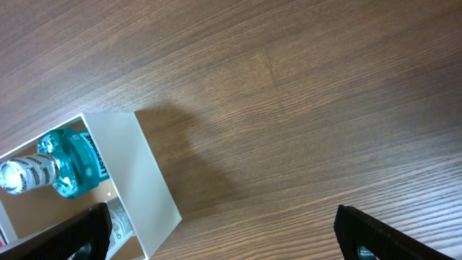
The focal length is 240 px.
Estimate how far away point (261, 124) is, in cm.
33.2
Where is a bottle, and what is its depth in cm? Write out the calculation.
Location: (66, 166)
Opposite edges: (37, 144), (63, 196)
Apparent size = √((63 − 37)² + (196 − 144)²) = 58 px
Physical size ≈ 5.9 cm
Depth = focal length × physical size ÷ apparent size = 240 × 5.9 ÷ 58 = 24.4 cm
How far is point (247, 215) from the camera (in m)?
0.346
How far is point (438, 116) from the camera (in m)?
0.291
